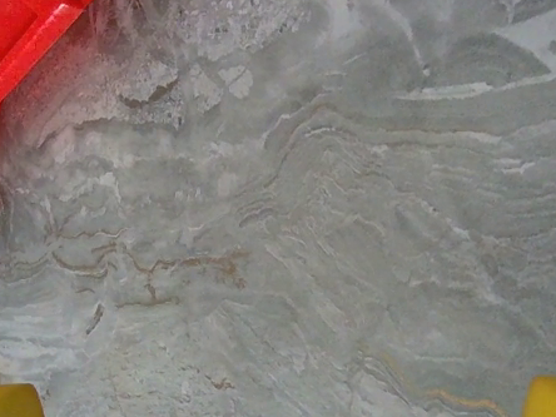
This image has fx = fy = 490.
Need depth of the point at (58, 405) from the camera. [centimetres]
28.1 cm
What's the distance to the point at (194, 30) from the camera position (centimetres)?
19.2 cm
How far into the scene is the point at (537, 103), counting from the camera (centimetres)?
12.1 cm
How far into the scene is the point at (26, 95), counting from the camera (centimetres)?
27.6 cm
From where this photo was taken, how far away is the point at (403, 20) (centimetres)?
14.1 cm
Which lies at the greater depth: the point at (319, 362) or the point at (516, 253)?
the point at (319, 362)
